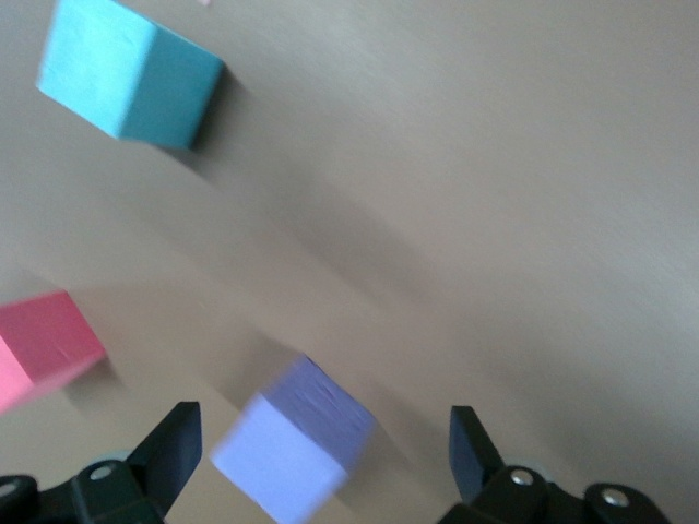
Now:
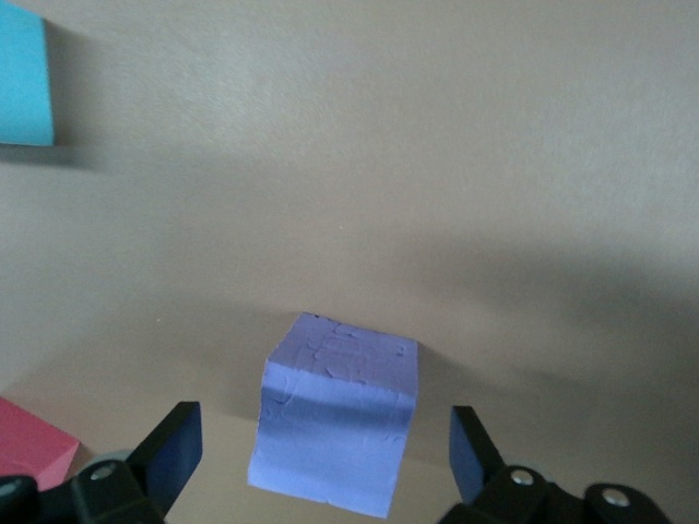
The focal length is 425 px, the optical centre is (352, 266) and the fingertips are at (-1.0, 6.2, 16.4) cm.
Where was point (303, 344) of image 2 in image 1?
[290, 387]
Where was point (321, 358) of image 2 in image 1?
[298, 407]
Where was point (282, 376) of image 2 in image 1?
[265, 409]
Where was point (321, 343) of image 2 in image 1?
[304, 391]
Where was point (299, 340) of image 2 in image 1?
[289, 381]
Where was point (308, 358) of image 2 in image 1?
[289, 403]
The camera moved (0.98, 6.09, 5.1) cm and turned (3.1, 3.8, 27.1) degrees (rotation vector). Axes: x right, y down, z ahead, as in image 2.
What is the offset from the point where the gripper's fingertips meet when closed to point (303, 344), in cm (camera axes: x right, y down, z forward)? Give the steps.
Match in image 1: (290, 387)
Lens distortion: small
With the camera's turn undone = (290, 387) rotated by (-3.1, -3.8, -27.1) degrees = (330, 435)
Shift in y = 435 - 344 = 91 px
Pixels from centre = 435 - 266 = 169 px
Depth = (focal length * move down - pixels from centre * move ahead) / shift = (425 * 6.09 - 169 * 5.1) / 91 = (2588.25 - 861.9) / 91 = 1726.35 / 91 = 19.0 cm
Right of the camera = (x - centre x) * depth / focal length = (303 - 352) * 19.0 / 425 = -2.2 cm
Down from the camera = (y - centre y) * depth / focal length = (344 - 266) * 19.0 / 425 = 3.5 cm
Offset = (right, down, depth) - fingertips = (-2.2, 3.5, 19.0) - (-1.0, 6.2, 16.4) = (-1.2, -2.7, 2.6) cm
Between the fingers? no
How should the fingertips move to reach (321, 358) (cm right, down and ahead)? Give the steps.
Match in image 1: (298, 407)
Lens distortion: small
With the camera's turn undone = (298, 407) rotated by (-3.1, -3.8, -27.1) degrees = (347, 449)
Shift in y = 449 - 358 = 91 px
Pixels from centre = 449 - 266 = 183 px
Depth = (focal length * move down - pixels from centre * move ahead) / shift = (425 * 6.09 - 183 * 5.1) / 91 = (2588.25 - 933.3) / 91 = 1654.95 / 91 = 18.2 cm
Right of the camera = (x - centre x) * depth / focal length = (321 - 352) * 18.2 / 425 = -1.3 cm
Down from the camera = (y - centre y) * depth / focal length = (358 - 266) * 18.2 / 425 = 3.9 cm
Offset = (right, down, depth) - fingertips = (-1.3, 3.9, 18.2) - (-1.0, 6.2, 16.4) = (-0.3, -2.3, 1.8) cm
Between the fingers? no
